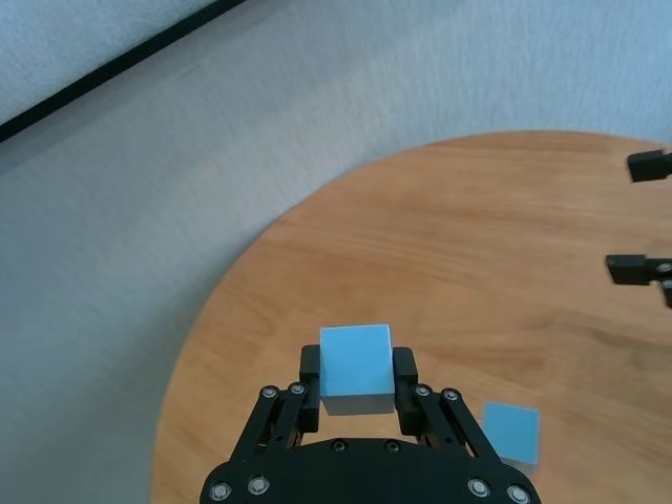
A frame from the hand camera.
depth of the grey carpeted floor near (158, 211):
45.7 centimeters.
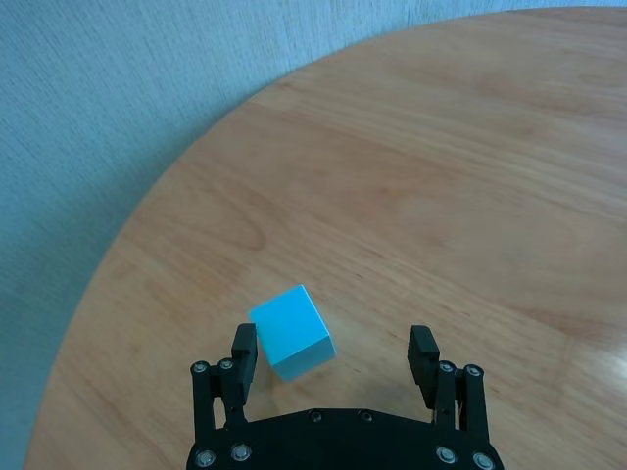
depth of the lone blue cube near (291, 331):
17.5 centimeters.
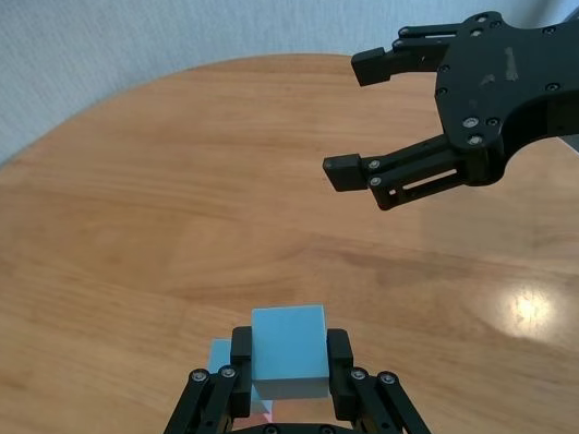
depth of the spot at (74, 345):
29.5 centimeters.
